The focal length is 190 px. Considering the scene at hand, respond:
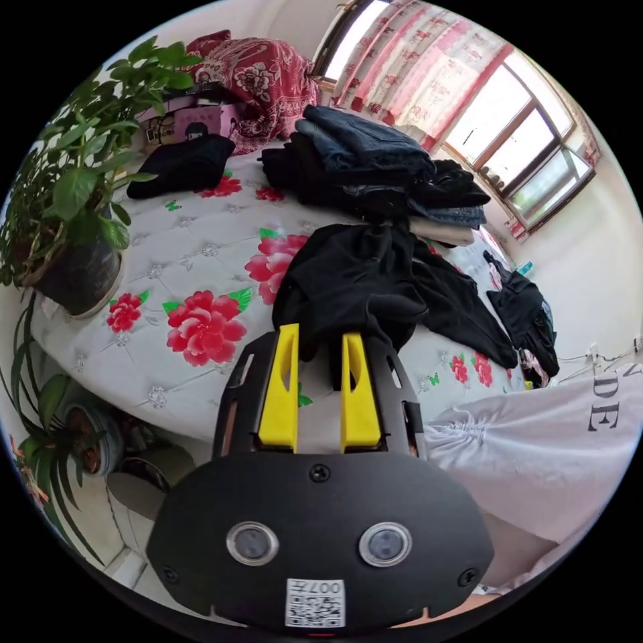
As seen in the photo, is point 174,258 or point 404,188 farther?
point 404,188

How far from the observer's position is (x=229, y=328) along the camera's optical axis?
314 millimetres

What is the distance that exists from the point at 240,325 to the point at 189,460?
1.159 m

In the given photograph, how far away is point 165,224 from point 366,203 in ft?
1.875

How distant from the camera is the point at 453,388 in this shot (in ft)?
1.448

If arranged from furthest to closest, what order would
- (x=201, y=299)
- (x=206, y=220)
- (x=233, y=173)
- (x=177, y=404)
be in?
1. (x=233, y=173)
2. (x=206, y=220)
3. (x=201, y=299)
4. (x=177, y=404)

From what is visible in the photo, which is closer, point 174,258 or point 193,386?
point 193,386

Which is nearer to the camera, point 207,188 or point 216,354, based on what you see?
point 216,354

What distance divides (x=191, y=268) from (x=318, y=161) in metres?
0.424

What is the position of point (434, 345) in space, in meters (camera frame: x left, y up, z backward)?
(-0.315, -0.052, -0.475)

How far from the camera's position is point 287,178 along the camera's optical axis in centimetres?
45.5

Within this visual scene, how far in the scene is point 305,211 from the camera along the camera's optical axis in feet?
1.641

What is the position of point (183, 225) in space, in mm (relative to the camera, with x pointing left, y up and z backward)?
(345, 252, -354)

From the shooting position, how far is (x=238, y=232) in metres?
0.396

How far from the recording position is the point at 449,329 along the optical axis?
0.507 metres

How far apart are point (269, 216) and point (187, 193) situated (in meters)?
0.287

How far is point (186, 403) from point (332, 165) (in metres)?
0.607

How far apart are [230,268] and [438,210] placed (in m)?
0.757

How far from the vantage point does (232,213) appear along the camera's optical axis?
0.411 meters

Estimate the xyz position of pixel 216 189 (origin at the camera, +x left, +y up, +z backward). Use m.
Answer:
(0.320, 0.414, -0.429)

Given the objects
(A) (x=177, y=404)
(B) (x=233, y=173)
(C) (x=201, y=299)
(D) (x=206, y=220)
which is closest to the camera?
(A) (x=177, y=404)

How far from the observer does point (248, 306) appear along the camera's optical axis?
0.343 m

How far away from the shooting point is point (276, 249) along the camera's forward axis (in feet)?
1.351
